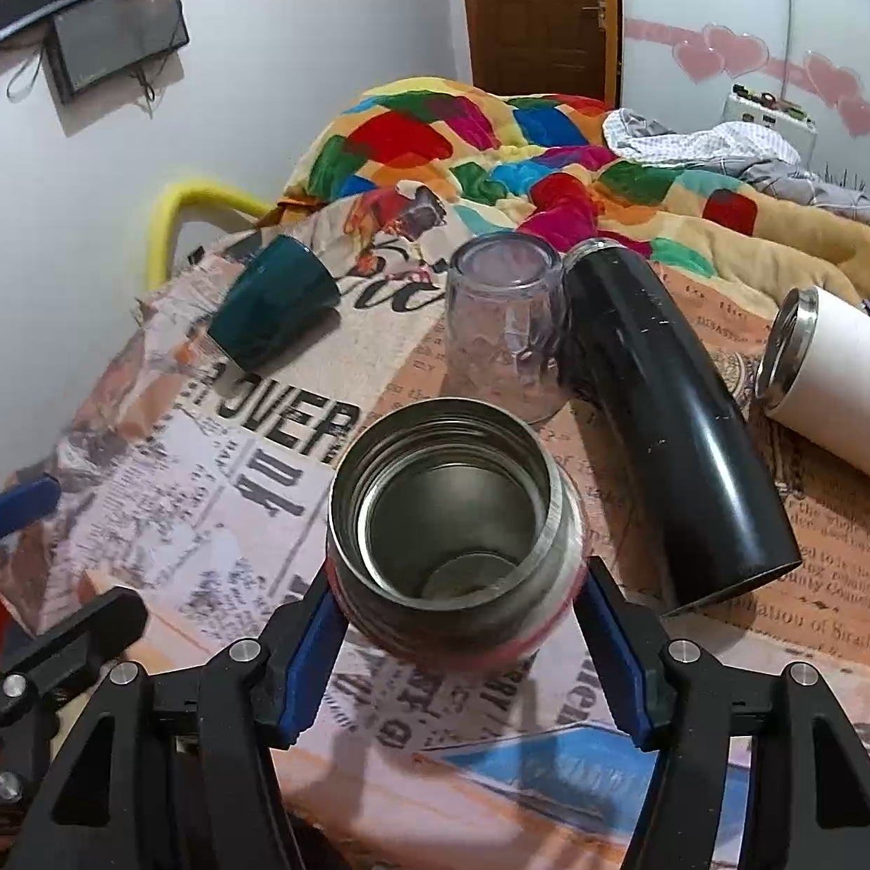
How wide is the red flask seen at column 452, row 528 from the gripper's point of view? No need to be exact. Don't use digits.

five centimetres

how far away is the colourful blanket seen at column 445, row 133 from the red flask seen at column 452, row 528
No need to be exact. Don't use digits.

seventy-four centimetres

